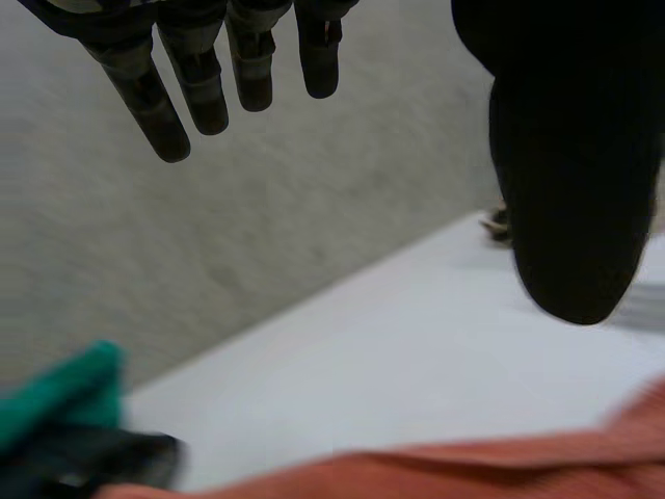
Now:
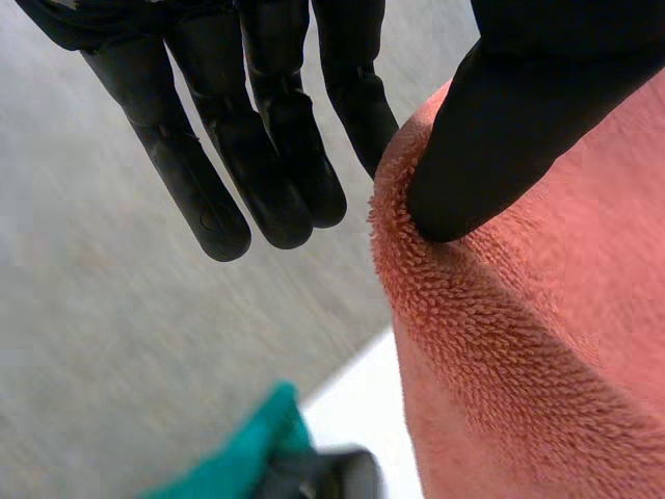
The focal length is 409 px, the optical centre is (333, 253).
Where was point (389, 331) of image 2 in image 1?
[280, 316]
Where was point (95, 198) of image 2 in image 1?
out of view
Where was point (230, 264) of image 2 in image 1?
[107, 202]
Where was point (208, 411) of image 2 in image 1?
[39, 361]
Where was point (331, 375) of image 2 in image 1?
[203, 351]
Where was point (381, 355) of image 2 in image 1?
[260, 340]
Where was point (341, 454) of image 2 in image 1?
[140, 441]
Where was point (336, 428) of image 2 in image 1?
[174, 409]
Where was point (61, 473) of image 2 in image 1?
out of view
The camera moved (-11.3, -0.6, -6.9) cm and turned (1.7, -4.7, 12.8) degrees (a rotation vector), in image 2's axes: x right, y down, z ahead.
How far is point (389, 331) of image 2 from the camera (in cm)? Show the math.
Match in image 1: (280, 316)
Lens distortion: small
Corrected for the turn = (280, 316) rotated by (-1.7, 4.7, -12.8) degrees = (330, 334)
Disparity in x = 330 - 389 = -59 px
Pixels from centre = 330 - 333 = -3 px
Depth = (focal length * move right - pixels from centre * move ahead) / disparity = (409 * (-11.3) - (-3) * (-6.9)) / (-59) = (-4621.7 - 20.7) / (-59) = -4642.4 / (-59) = 78.7 cm
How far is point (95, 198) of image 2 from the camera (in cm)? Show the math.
Match in image 1: out of view, so can't triangulate
Depth: about 61.0 cm
